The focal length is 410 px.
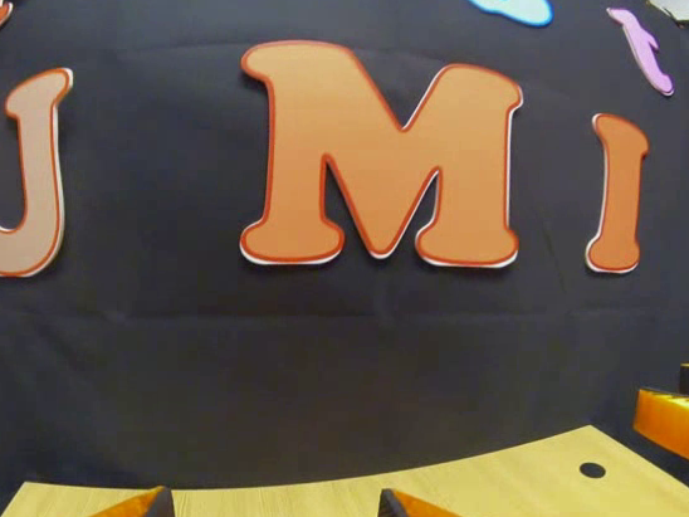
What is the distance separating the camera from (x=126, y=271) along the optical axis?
446 millimetres

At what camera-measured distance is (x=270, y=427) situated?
51.0 cm

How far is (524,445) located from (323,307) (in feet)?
1.815

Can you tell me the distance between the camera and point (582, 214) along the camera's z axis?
557 mm

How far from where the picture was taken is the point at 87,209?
1.411 ft

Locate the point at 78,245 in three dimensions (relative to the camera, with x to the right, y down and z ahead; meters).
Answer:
(-0.333, -0.032, 0.432)

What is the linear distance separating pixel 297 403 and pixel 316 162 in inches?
14.08

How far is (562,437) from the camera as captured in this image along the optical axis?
693 millimetres

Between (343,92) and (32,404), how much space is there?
2.182 feet

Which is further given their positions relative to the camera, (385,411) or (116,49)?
(385,411)

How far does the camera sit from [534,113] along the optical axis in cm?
53.8

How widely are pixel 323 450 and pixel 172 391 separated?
0.247 metres

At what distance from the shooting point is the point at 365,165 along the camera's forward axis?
477 millimetres

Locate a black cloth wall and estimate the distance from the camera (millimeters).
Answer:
[253,371], 493 millimeters

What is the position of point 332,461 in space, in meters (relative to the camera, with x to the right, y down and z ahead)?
(-0.009, 0.346, 0.540)

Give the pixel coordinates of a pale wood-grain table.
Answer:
[605,508]

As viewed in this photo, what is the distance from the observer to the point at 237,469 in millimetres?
507
